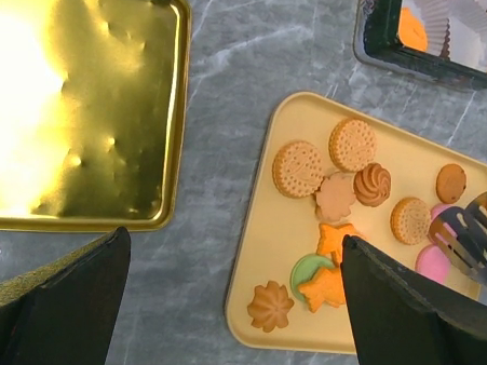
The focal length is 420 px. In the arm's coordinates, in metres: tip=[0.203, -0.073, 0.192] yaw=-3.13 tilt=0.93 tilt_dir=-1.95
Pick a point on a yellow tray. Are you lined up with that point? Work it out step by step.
Yellow tray: pixel (48, 83)
Where the gripper would land if lowered straight down: (131, 203)
Error right in the image ≈ -0.055 m
Error up in the image ≈ 0.082 m
Image right, in the arm's axes = (cos(yaw), sin(yaw)) = (cos(-3.13), sin(-3.13)) = (-1.000, -0.012)
Image up, in the arm's axes = (-sin(yaw), cos(yaw)) = (0.012, -1.000)
Move = error right × image right + error up × image up = -0.055 × (-1.000, -0.012) + 0.082 × (0.012, -1.000) = (0.056, -0.081) m
New position = tip + move = (0.203, -0.073) + (0.056, -0.081) = (0.259, -0.154) m
Distance to move = √(0.056² + (-0.081)²) = 0.098 m
Lined up (within 0.02 m)? 0.098 ≥ 0.02, so no
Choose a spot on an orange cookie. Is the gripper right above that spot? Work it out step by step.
Orange cookie: pixel (352, 139)
Where the gripper would land if lowered straight down: (131, 203)
Error right in the image ≈ 0.193 m
Error up in the image ≈ 0.055 m
Image right, in the arm's axes = (cos(yaw), sin(yaw)) = (cos(-3.13), sin(-3.13)) = (-1.000, -0.012)
Image up, in the arm's axes = (-sin(yaw), cos(yaw)) = (0.012, -1.000)
Move = error right × image right + error up × image up = 0.193 × (-1.000, -0.012) + 0.055 × (0.012, -1.000) = (-0.192, -0.057) m
New position = tip + move = (0.203, -0.073) + (-0.192, -0.057) = (0.011, -0.130) m
Distance to move = √((-0.192)² + (-0.057)²) = 0.200 m
Lined up (within 0.02 m)? 0.200 ≥ 0.02, so no
